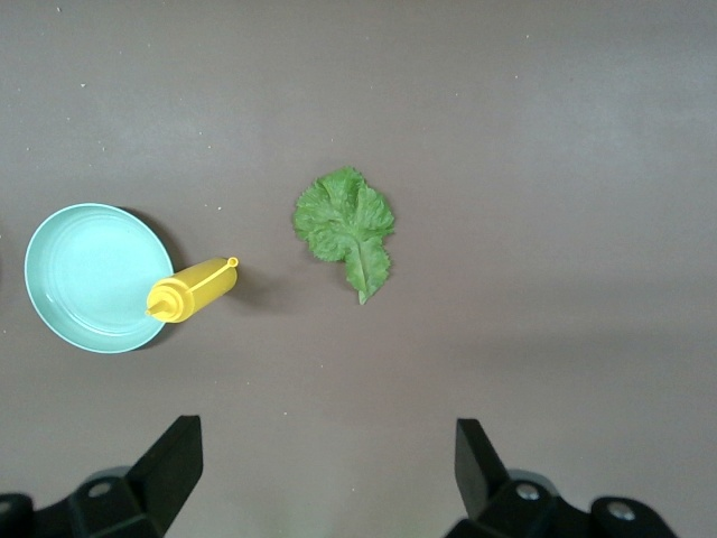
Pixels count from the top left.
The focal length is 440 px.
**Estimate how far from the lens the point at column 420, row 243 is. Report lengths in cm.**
Around 55.6 cm.

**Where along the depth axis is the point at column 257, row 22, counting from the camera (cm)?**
Maybe 51.5 cm.

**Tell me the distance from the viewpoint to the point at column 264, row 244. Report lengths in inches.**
Maybe 22.2 in.

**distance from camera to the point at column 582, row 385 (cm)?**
Its depth is about 58.2 cm.

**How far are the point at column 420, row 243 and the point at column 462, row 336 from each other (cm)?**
It comes to 13.7 cm.

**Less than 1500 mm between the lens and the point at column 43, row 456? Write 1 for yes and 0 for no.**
1

